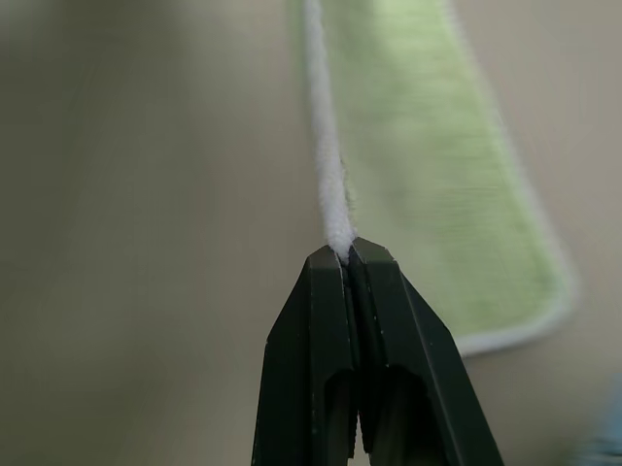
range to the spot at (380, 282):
7.0 centimeters
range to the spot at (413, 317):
6.5 centimeters
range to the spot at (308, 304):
6.8 centimeters
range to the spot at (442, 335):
6.5 centimeters
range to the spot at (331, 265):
7.7 centimeters
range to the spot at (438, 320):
6.7 centimeters
